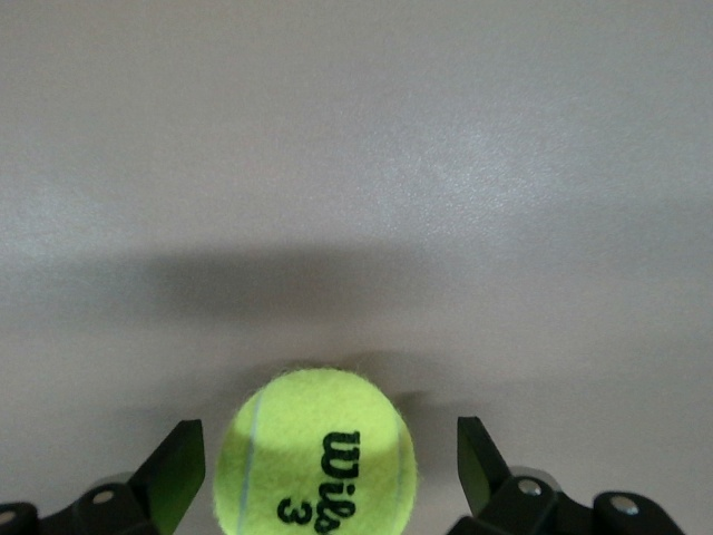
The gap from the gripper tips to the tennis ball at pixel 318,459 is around 4 centimetres.
